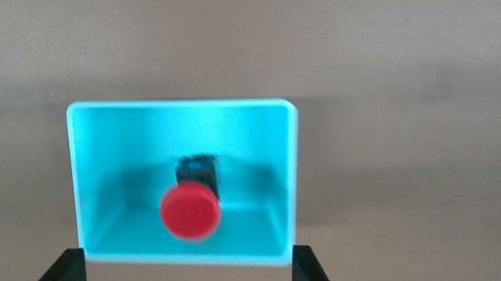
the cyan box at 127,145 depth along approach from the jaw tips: 13.8 centimetres
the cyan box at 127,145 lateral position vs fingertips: 6.1 centimetres left
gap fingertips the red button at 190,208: 5.7 centimetres
